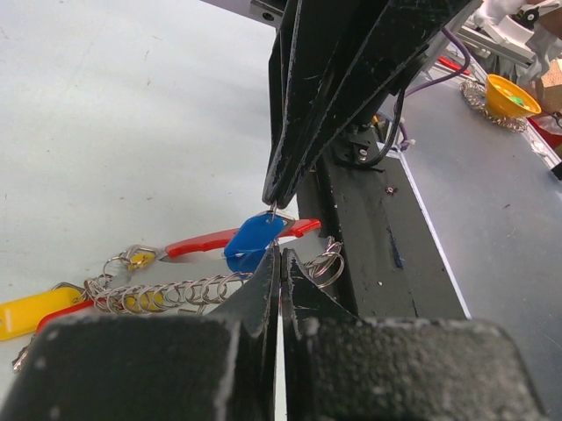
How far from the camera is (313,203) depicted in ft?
1.214

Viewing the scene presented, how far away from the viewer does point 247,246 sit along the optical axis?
0.189 m

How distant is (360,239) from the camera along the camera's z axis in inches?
13.34

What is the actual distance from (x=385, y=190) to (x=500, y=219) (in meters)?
0.189

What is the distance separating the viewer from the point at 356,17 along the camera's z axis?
4.45 inches

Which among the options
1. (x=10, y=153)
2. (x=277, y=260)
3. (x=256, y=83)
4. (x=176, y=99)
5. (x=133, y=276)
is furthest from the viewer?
(x=256, y=83)

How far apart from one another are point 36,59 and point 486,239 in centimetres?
53.2

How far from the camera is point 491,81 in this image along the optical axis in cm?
72.3

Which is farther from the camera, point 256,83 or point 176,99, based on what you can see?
point 256,83

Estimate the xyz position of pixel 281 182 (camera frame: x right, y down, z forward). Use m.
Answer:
(-0.001, -0.014, 0.158)

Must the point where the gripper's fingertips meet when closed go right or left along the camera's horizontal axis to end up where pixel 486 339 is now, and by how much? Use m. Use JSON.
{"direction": "right", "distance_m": 0.021}

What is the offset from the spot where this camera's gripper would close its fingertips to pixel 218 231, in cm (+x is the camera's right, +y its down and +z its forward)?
(-5.1, -0.3, 12.5)

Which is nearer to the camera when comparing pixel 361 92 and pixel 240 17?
pixel 361 92

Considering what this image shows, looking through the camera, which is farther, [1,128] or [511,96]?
[511,96]

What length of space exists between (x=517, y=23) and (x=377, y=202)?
1.154m

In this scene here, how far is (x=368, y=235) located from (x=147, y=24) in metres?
0.394

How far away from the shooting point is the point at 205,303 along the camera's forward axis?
0.235m

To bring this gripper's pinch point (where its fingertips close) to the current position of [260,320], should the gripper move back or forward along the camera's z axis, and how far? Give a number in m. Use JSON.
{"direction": "back", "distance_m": 0.078}

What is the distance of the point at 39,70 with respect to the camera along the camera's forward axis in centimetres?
32.7

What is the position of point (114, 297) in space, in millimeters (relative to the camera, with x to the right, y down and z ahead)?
(-106, 53, 213)

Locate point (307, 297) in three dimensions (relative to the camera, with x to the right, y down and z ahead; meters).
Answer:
(0.006, 0.022, 0.089)

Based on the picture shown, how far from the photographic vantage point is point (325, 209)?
36.6 centimetres

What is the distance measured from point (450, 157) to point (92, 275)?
0.499m

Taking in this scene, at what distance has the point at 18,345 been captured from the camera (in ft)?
0.623

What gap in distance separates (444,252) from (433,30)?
31.1 cm

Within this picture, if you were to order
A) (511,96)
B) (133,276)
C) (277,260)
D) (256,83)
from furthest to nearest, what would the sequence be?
1. (511,96)
2. (256,83)
3. (133,276)
4. (277,260)

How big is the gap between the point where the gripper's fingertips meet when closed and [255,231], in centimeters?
3.6
